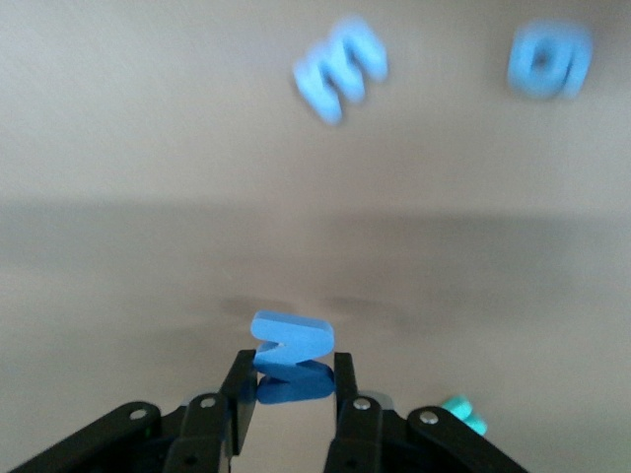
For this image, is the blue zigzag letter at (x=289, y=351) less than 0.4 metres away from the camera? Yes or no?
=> yes
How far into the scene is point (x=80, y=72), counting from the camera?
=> roughly 17 centimetres
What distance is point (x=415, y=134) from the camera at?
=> roughly 18 centimetres
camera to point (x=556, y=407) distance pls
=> roughly 23 centimetres
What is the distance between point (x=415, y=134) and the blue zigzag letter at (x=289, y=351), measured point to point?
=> roughly 12 centimetres
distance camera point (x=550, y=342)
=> roughly 21 centimetres
